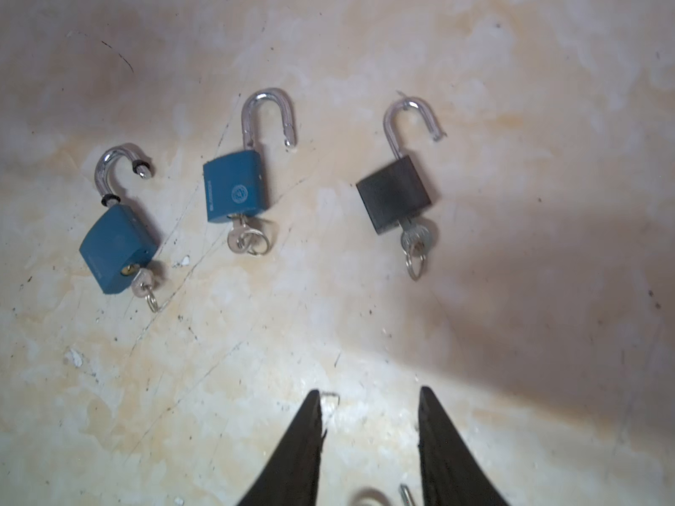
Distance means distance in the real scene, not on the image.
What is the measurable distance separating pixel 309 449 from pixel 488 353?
0.326 feet

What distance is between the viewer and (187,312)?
0.655 feet

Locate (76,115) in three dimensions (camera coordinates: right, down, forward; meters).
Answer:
(-0.208, -0.104, 0.250)

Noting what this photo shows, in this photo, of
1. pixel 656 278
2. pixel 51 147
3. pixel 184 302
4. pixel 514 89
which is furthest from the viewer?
pixel 51 147

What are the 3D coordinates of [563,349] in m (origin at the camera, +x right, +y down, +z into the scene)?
(0.105, 0.042, 0.122)

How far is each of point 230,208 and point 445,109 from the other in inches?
5.20

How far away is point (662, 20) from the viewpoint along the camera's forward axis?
113 millimetres

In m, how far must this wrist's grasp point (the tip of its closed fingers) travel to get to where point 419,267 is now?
0.075

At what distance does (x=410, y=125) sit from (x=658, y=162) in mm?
114

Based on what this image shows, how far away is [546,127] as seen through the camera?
128mm

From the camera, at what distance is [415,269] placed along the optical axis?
0.147m

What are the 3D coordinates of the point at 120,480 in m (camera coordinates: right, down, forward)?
(-0.146, 0.144, 0.213)

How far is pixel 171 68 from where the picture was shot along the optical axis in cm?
21.7

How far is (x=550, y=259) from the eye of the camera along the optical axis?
0.125 metres

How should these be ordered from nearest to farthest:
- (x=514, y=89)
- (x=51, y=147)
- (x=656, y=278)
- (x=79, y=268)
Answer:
(x=656, y=278)
(x=514, y=89)
(x=79, y=268)
(x=51, y=147)

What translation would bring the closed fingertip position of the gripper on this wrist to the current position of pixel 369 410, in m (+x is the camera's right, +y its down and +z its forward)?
(0.009, 0.031, 0.058)

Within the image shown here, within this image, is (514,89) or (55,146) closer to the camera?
(514,89)

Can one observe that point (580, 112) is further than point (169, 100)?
No

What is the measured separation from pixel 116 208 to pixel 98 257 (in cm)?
3.2

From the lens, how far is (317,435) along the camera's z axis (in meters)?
0.087

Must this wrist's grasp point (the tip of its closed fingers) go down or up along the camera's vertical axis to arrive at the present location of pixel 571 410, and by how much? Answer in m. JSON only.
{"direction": "down", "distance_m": 0.018}

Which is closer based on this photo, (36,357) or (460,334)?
(460,334)

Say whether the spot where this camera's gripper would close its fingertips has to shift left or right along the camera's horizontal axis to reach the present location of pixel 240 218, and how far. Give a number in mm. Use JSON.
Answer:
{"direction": "left", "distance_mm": 66}

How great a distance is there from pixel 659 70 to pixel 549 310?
0.373 ft

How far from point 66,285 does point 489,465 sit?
1.015ft

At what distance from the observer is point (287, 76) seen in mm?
182

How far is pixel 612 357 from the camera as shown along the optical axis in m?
0.115
